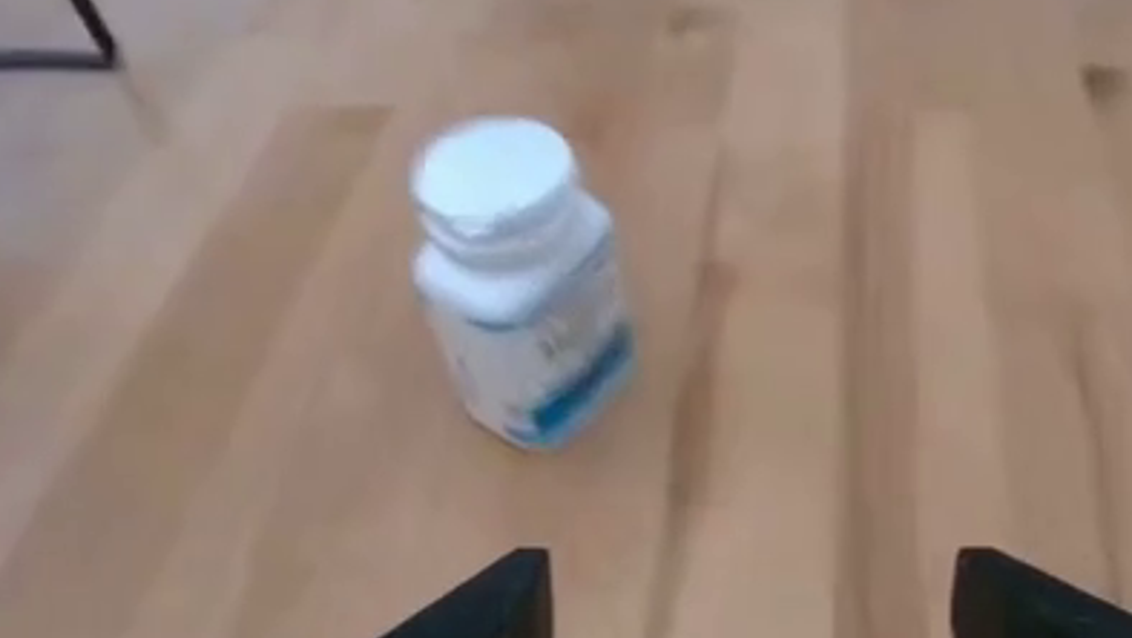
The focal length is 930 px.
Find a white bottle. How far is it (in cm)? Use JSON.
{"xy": [518, 280], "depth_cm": 22.6}
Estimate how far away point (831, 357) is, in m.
0.29
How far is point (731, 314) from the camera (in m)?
0.30
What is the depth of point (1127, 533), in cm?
24.6
